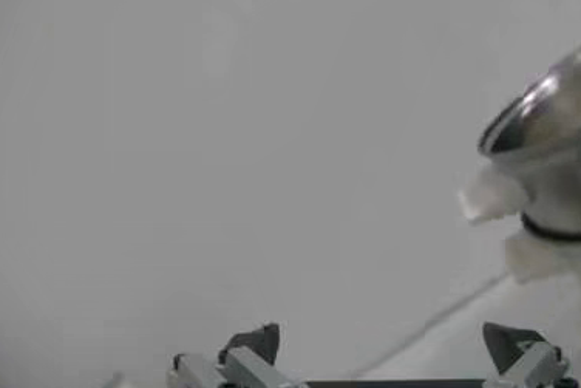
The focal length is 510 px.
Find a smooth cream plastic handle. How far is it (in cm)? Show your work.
Pixel: (493, 197)
Endpoints: (469, 222), (511, 179)
Size in the image = sqrt((511 - 469)^2 + (222 - 179)^2) = 60 px
Actual size: about 4.2 cm
Distance from the camera = focal length * actual size / size in the image = 510 * 4.2 / 60 = 35.7 cm
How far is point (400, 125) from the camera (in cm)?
66.9
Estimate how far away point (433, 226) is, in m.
0.696
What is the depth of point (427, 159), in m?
0.678
